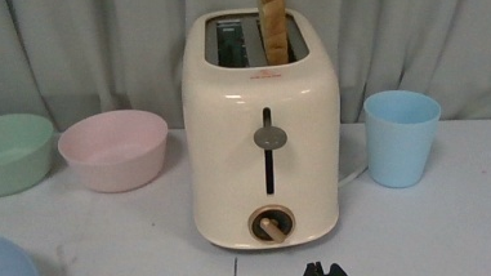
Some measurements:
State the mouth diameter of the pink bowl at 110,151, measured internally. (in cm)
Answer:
11
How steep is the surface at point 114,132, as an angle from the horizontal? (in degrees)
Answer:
60
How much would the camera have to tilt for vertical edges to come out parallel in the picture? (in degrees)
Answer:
30
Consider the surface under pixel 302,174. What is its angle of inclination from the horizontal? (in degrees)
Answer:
87
